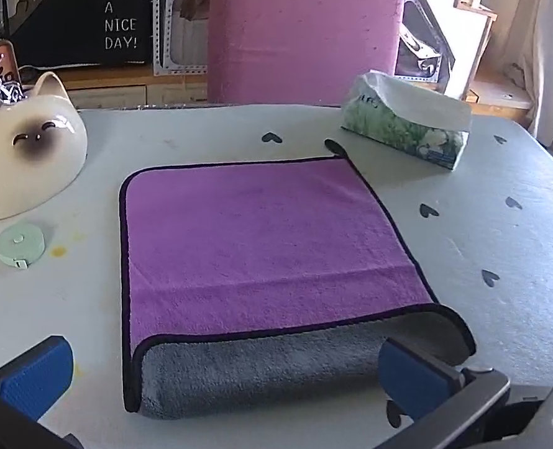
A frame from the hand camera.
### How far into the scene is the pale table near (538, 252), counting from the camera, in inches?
20.8 in

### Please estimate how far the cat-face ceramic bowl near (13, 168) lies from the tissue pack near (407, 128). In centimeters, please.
48.8 cm

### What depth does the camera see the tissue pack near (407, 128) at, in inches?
23.8 in

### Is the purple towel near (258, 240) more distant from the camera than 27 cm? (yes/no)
yes

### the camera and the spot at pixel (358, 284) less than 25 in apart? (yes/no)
yes

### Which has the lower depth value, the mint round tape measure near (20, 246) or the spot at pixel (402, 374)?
the spot at pixel (402, 374)

